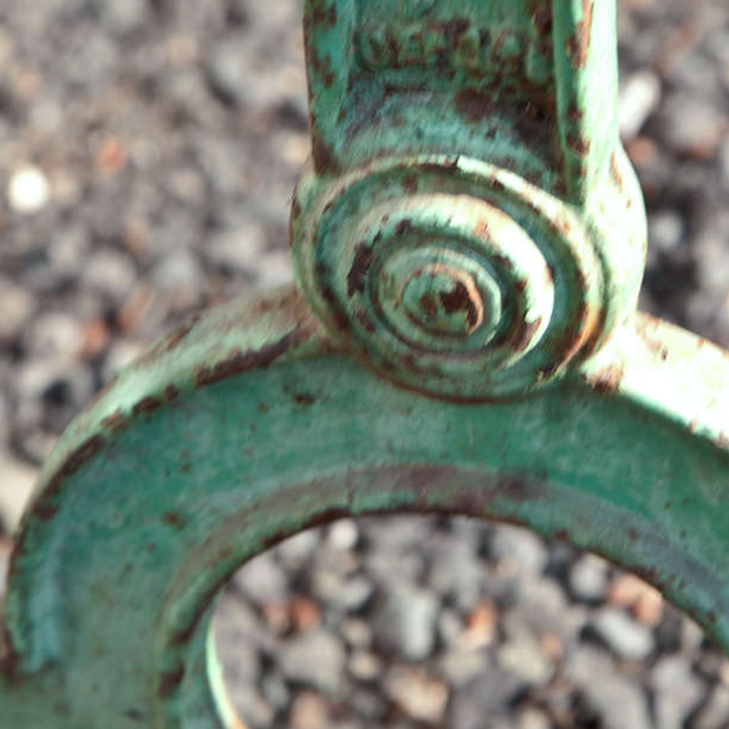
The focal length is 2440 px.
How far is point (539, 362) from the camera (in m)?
0.28
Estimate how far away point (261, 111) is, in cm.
52.1
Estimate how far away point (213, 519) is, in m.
0.31
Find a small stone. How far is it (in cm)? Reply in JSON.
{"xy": [408, 622], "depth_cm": 41.9}
